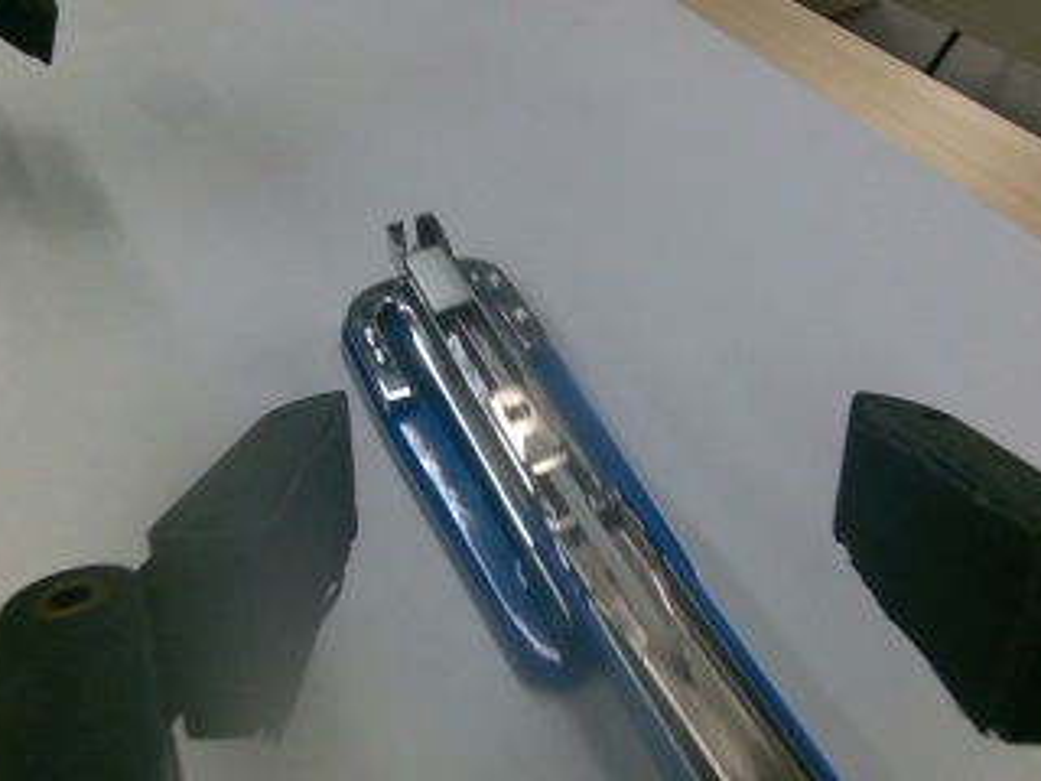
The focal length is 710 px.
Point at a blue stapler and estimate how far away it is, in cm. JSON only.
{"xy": [593, 597], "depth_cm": 14.5}
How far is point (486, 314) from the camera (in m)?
0.193
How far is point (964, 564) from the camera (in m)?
0.074
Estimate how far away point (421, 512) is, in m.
0.193
